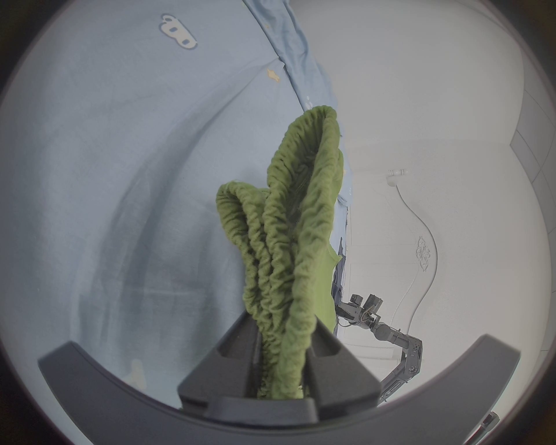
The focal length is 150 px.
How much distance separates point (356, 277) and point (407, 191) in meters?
0.793

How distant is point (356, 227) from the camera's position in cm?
104.7

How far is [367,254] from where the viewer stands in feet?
3.047

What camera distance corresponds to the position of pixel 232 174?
12.6cm

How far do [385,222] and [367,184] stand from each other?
14.82 inches

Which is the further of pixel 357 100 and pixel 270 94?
pixel 357 100

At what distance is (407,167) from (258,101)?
1498 millimetres

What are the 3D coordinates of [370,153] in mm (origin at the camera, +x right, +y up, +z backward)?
(961, 717, -1321)

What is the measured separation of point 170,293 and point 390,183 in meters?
1.446

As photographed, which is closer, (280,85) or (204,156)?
(204,156)

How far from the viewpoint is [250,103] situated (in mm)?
148

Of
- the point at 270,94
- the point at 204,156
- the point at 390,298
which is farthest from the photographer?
the point at 390,298

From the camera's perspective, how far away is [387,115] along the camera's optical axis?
1052mm

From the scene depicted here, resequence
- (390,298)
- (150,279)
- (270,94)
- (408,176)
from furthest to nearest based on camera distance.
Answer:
(408,176)
(390,298)
(270,94)
(150,279)

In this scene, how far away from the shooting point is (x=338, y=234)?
0.701 metres

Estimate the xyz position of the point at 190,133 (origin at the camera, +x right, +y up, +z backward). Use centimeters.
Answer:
(-6.2, 6.3, -8.7)

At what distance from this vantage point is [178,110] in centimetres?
7.6

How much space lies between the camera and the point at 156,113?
0.063 metres

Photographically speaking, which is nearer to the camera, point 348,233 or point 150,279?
point 150,279

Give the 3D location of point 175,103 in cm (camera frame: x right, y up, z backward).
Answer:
(-7.0, 8.2, -7.3)

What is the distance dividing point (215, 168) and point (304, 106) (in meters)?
0.368

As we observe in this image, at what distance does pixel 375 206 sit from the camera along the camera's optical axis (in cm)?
103.5

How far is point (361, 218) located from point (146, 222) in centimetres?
121.7
